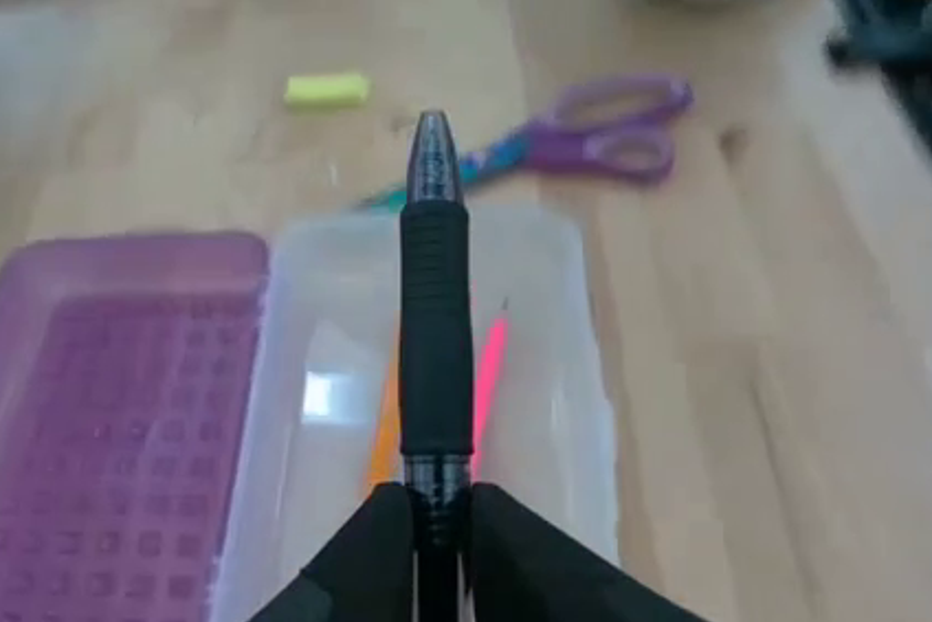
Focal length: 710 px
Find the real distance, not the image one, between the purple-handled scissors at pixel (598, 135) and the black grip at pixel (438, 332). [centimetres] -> About 31.5 centimetres apart.
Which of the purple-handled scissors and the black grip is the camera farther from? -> The purple-handled scissors is further away.
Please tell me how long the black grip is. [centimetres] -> Probably 3.7 centimetres.
